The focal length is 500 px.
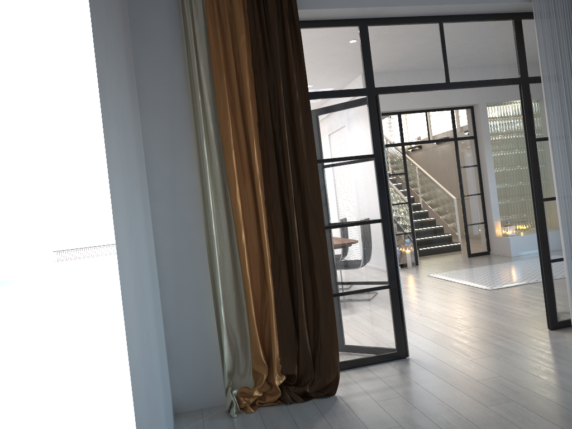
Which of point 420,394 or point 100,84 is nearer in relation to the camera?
point 100,84

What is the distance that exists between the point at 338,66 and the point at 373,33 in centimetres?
41

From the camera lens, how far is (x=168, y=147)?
337 centimetres

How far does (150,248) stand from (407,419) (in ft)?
5.88

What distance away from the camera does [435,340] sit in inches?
168

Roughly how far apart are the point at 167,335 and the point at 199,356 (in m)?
0.26

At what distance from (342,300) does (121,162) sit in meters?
2.37

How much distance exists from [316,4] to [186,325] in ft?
8.09

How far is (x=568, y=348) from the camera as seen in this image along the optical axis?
3.69m

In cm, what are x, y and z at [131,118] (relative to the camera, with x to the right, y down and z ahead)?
(-82, -44, 262)

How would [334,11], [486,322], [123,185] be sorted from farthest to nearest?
[486,322] > [334,11] > [123,185]

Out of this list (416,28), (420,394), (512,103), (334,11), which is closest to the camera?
(420,394)

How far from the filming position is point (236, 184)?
334 cm

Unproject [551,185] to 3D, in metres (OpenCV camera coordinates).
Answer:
(2.26, -0.13, 4.22)

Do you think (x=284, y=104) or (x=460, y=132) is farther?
(x=460, y=132)

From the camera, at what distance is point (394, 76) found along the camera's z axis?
3.96 meters

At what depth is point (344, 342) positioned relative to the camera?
3809mm

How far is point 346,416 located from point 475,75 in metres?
2.87

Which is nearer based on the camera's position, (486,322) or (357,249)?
(357,249)

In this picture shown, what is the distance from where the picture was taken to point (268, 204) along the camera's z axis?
3416mm

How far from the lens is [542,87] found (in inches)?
167

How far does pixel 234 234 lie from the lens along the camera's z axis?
3415mm

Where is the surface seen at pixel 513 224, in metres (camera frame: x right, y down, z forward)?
(4.12, 0.41, 8.97)
